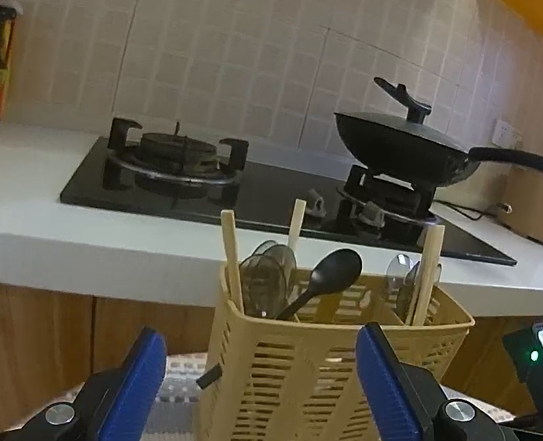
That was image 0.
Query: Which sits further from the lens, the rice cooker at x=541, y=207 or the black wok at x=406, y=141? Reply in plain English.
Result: Looks like the rice cooker.
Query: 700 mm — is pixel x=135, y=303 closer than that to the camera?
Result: yes
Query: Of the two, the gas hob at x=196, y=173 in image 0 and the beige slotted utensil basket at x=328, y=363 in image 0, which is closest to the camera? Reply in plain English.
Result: The nearer one is the beige slotted utensil basket.
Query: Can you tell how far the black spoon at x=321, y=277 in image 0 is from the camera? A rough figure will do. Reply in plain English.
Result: The depth is 281 mm.
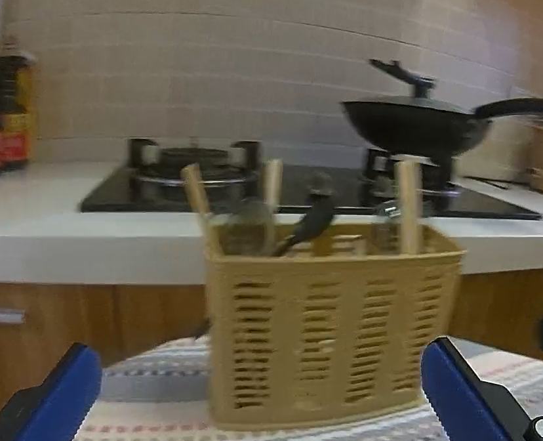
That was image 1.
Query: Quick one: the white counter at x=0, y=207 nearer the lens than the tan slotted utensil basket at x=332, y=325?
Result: no
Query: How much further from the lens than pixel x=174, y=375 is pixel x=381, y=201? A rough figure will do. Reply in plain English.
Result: I'd say 224 mm.
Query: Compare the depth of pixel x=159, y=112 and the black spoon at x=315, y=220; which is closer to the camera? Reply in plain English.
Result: The black spoon at x=315, y=220 is nearer the lens.
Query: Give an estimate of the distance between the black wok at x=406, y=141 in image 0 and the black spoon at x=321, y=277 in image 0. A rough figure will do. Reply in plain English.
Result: It's about 447 mm.
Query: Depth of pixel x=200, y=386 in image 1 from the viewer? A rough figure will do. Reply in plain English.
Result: Estimated at 329 mm.
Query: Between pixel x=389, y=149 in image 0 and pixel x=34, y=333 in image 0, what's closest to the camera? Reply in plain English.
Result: Closer: pixel x=34, y=333 in image 0
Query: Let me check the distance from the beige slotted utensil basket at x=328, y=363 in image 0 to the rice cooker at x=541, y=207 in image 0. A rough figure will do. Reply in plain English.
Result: Close to 1066 mm.
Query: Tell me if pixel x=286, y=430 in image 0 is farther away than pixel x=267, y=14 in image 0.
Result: no
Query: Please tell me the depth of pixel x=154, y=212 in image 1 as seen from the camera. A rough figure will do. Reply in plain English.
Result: Its depth is about 452 mm.
